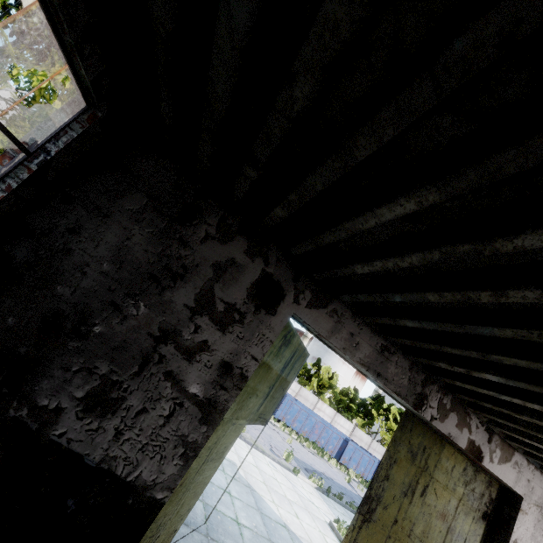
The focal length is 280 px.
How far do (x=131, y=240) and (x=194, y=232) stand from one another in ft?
2.47

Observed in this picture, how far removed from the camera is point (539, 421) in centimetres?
353

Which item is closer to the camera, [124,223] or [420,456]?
[124,223]

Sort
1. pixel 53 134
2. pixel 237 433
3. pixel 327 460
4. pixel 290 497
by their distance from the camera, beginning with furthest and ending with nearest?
pixel 327 460 > pixel 290 497 > pixel 237 433 > pixel 53 134

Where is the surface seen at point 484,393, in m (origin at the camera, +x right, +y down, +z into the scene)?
(3.17, 1.81, 4.18)

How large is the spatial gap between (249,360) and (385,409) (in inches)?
1730

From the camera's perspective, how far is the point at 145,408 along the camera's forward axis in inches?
130

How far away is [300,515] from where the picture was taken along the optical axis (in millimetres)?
9412

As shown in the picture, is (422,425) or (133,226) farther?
(422,425)

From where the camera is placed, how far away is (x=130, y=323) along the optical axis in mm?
3323

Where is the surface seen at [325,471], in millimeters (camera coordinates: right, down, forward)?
(3460, 12909, 18240)

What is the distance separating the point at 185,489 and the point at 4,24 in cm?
871

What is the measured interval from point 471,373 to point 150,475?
161 inches

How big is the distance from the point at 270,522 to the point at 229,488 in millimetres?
1384

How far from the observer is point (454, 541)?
15.9ft

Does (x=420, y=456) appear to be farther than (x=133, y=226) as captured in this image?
Yes

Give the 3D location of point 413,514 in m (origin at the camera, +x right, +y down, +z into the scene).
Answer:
(2.33, 3.98, 4.64)

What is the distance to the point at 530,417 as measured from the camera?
3.61 m

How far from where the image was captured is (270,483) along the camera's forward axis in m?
10.2

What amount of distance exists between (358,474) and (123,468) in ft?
96.8

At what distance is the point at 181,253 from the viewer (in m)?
3.58

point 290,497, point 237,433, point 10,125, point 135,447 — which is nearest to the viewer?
point 135,447

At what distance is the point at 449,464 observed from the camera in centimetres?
497
